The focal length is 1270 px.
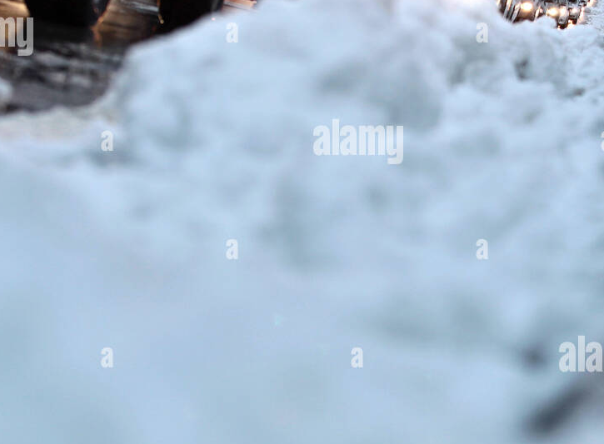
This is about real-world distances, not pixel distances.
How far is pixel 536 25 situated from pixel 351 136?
197 inches

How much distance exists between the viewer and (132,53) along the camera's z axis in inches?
147

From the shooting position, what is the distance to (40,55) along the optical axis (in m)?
5.92

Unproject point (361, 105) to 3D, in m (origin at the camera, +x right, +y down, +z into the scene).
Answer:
(0.16, -0.31, 3.42)

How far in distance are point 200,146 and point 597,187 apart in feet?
3.53

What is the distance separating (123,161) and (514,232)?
99cm

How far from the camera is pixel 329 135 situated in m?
3.26

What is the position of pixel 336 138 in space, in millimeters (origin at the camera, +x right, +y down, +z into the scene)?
(87, -212, 3246)

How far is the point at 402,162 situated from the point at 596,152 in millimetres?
989

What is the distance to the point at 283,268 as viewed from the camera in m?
2.69

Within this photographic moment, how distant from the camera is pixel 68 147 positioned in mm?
3291

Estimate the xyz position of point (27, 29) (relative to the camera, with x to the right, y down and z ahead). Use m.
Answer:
(-1.41, -0.99, 6.60)

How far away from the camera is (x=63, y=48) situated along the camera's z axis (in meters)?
6.24

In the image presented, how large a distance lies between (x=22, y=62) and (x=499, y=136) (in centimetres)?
286

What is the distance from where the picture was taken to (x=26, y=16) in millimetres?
7100

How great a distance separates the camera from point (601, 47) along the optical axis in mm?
12157

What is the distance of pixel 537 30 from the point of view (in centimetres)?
725
